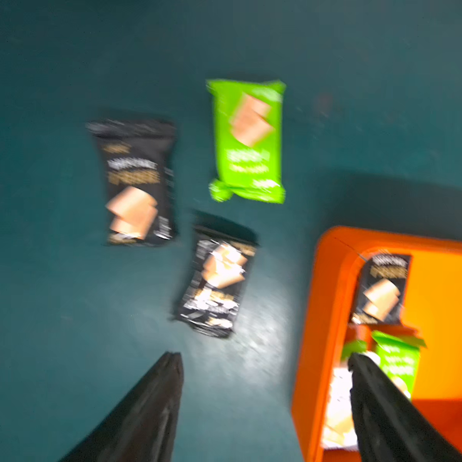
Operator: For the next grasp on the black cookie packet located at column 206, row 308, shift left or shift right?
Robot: Left.
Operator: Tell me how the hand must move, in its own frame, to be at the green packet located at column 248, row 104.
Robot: Left 13mm, up 77mm, forward 134mm.
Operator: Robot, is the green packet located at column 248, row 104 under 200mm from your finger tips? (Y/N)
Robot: Y.
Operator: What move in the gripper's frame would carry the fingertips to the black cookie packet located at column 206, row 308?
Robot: Left 45mm, down 52mm, forward 85mm.
